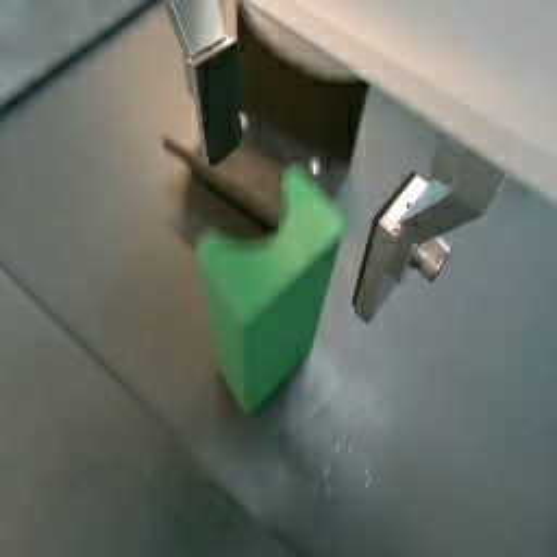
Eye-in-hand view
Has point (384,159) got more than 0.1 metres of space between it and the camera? Yes
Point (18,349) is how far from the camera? 0.191 metres
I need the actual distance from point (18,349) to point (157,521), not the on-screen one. 0.111 metres
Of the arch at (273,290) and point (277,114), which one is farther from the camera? Point (277,114)
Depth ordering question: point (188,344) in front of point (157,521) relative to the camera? No
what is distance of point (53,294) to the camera 0.242 metres
